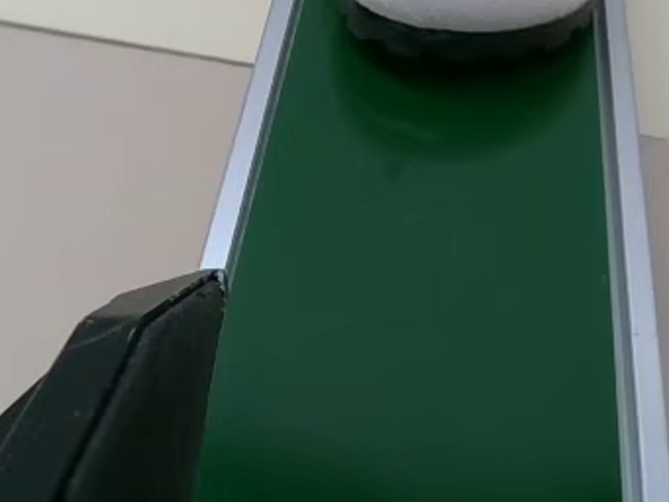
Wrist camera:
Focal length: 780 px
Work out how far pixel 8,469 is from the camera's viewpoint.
~0.064 meters
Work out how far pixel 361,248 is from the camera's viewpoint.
~0.167 meters
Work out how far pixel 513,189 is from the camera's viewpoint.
~0.175 meters
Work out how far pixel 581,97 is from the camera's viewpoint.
~0.192 meters
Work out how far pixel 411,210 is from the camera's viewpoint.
~0.173 meters
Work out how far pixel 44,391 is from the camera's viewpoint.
~0.071 meters
